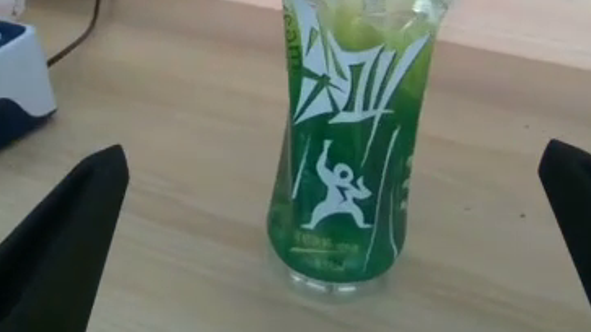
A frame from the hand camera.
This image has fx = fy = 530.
Say how far the green bottle at (x=352, y=101) is from the spot at (x=163, y=246). Report lengths in centimetres.

15.9

How far is the green bottle at (x=352, y=101) from where the picture was taken? Report lengths in centimetres.

20.0

How far is the spot at (x=308, y=212) from me, looking through this camera? Report lengths in centimetres.

23.7

the depth at the spot at (x=381, y=168)? Report lengths in centimetres.

22.3

Need to know if the spot at (x=189, y=329) is further from the camera than the spot at (x=570, y=161). True or false?

True.

